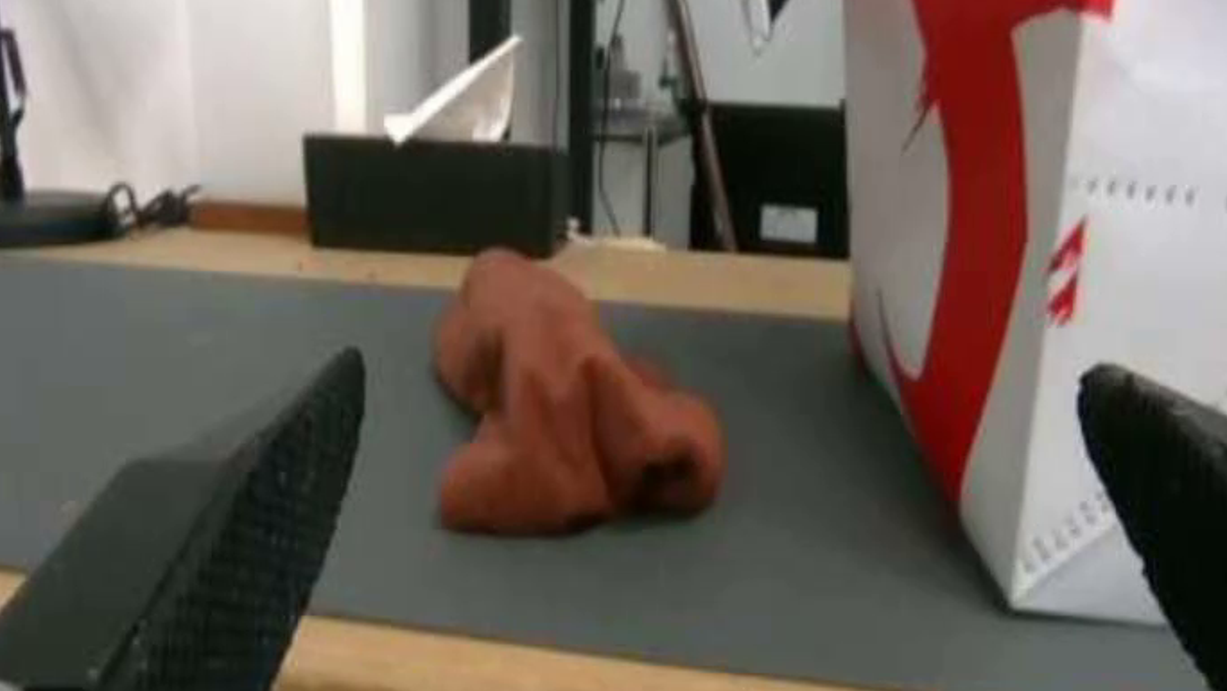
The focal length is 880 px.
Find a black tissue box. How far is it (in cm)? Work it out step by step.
Pixel: (418, 196)
Edges: (307, 190), (566, 202)
Apparent size = √((566 − 307)² + (202 − 190)²) = 259 px
Physical size ≈ 24.1 cm
Depth = focal length × physical size / apparent size = 880 × 24.1 / 259 = 81.9 cm
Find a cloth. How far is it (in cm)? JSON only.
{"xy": [585, 438], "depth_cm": 31.7}
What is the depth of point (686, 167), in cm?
266.6
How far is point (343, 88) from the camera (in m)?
0.908
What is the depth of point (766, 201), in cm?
284.7
